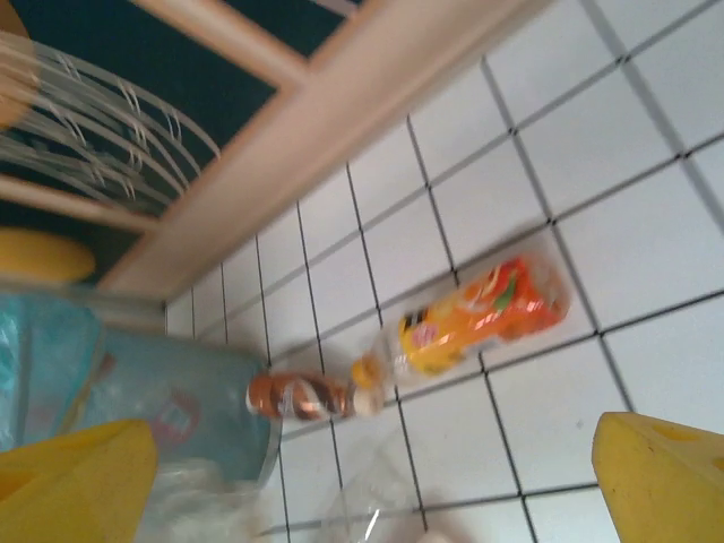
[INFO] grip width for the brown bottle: 4.7cm
